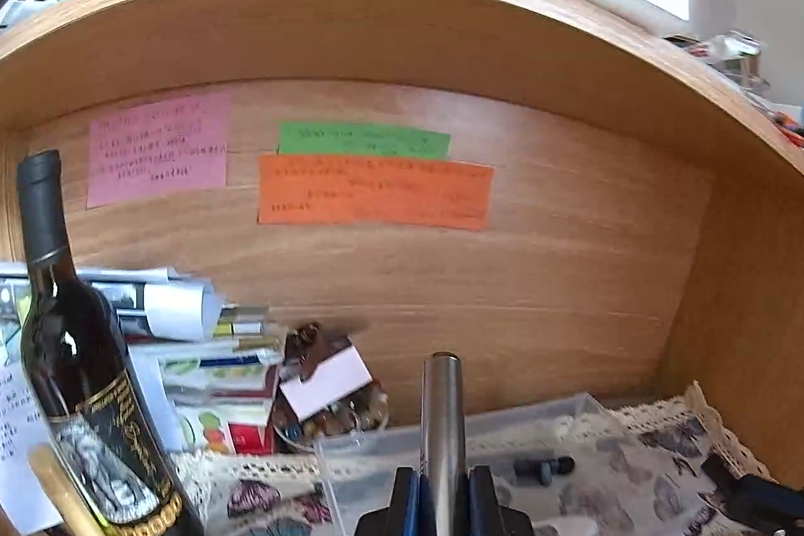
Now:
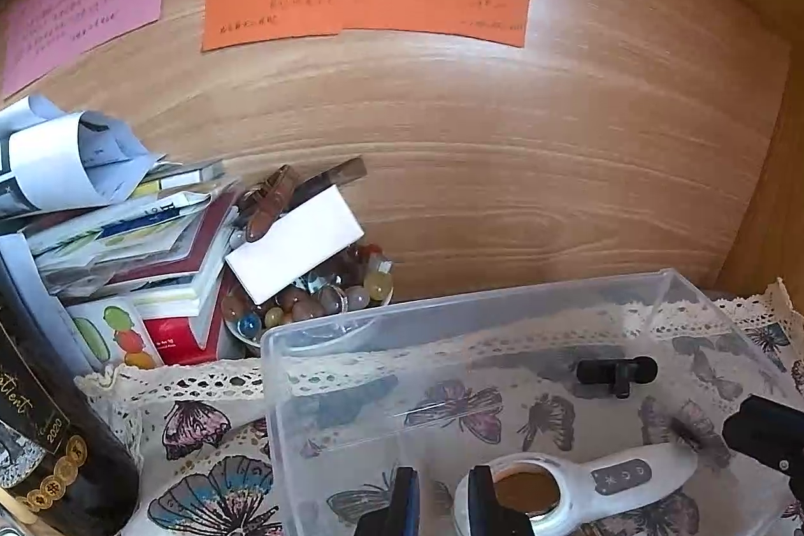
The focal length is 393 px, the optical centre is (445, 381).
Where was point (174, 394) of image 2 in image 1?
[240, 474]
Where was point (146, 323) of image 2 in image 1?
[229, 426]
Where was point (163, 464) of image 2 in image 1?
[225, 520]
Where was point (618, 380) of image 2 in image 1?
[543, 474]
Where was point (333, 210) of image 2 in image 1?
[352, 361]
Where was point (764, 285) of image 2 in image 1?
[684, 388]
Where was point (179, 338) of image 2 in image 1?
[249, 437]
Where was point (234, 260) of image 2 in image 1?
[286, 389]
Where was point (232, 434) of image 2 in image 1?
[279, 504]
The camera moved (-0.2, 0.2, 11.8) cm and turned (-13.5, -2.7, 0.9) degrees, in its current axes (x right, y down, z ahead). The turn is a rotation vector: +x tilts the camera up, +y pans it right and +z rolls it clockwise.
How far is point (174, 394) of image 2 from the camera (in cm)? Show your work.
Same point in image 1: (240, 474)
Lens distortion: too large to triangulate
Depth by eye ≈ 17.7 cm
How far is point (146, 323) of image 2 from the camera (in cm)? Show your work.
Same point in image 1: (229, 426)
Lens distortion: too large to triangulate
Depth by eye ≈ 15.2 cm
